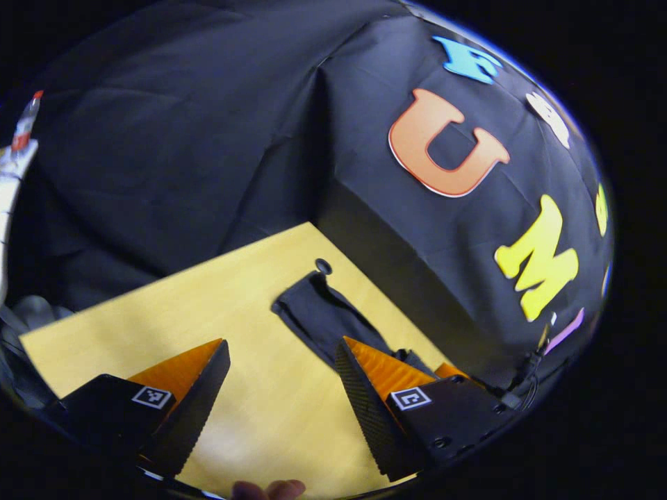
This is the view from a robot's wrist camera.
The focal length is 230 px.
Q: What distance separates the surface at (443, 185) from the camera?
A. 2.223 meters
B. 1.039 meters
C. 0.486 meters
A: C. 0.486 meters
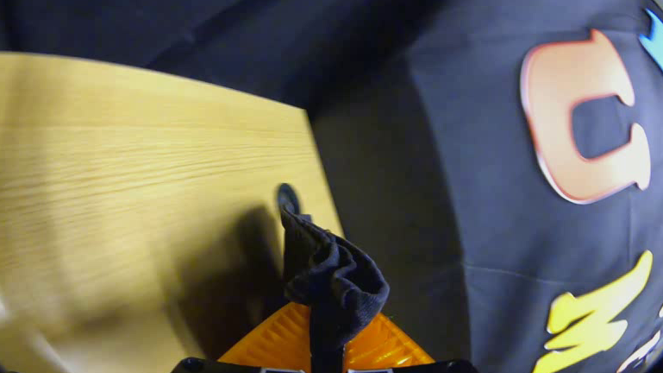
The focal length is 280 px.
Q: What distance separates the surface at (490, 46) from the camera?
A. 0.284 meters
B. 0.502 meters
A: A. 0.284 meters
